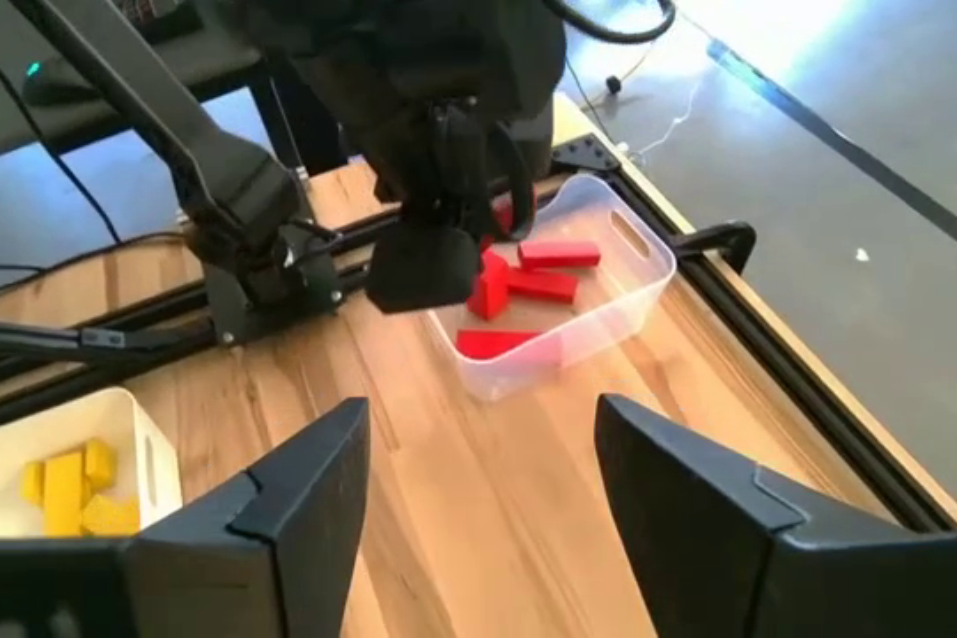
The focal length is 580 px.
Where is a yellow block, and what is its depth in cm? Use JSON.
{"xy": [98, 451], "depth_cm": 47.5}
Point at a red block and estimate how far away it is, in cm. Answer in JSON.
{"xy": [539, 254], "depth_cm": 55.1}
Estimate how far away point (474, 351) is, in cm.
50.7
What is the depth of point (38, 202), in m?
2.047
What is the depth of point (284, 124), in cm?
74.6
